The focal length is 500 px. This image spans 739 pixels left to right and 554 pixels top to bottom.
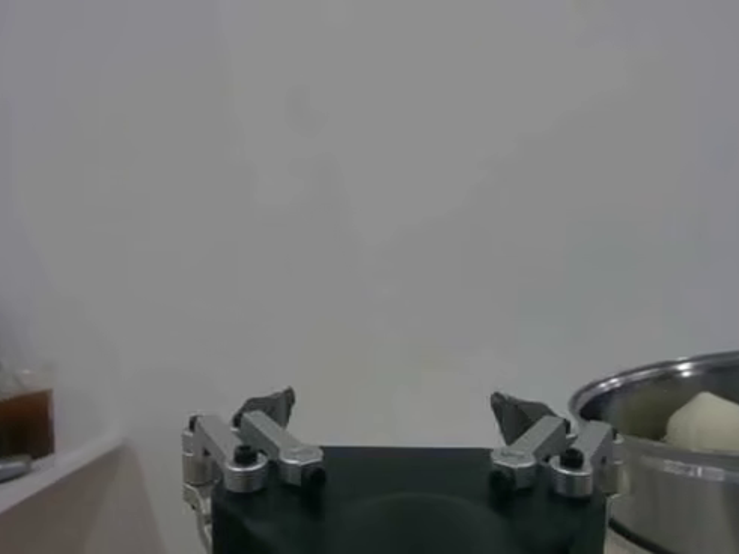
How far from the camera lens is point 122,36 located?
0.740 meters

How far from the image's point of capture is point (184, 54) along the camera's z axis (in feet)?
2.410

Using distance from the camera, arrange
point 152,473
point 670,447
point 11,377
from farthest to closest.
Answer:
point 152,473 → point 11,377 → point 670,447

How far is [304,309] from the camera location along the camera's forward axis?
28.81 inches

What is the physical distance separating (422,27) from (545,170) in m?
0.271

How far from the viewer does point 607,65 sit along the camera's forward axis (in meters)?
0.692

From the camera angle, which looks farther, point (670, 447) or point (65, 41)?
point (65, 41)

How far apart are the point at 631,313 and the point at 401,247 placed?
0.337m

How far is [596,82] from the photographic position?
0.694 metres

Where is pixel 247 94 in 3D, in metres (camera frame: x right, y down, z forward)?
(-0.179, -0.269, 0.730)

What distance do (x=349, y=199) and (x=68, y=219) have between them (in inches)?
17.12

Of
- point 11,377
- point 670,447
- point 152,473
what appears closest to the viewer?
point 670,447

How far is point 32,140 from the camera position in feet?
2.492

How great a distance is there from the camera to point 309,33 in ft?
2.362

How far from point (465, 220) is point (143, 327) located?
50.8 centimetres

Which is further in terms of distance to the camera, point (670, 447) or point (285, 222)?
point (285, 222)

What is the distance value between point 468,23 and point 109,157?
568 millimetres

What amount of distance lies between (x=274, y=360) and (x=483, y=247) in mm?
348

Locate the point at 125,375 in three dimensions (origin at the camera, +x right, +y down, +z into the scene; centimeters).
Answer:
(-37.3, 15.0, 75.7)

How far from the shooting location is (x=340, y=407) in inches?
28.68

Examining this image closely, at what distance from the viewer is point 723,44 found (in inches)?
26.87

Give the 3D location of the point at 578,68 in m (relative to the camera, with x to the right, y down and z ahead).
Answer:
(0.297, -0.295, 0.695)
